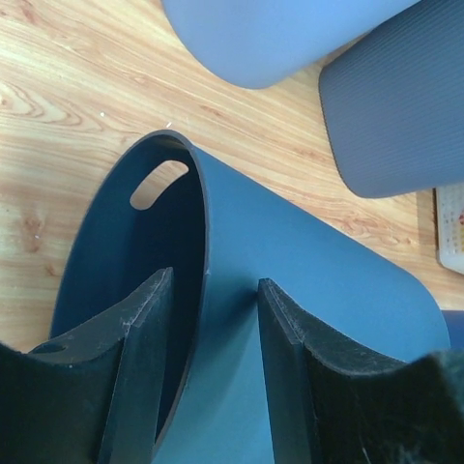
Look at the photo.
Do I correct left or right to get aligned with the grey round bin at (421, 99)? right
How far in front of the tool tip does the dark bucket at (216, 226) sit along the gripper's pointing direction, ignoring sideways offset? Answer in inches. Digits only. 0.6
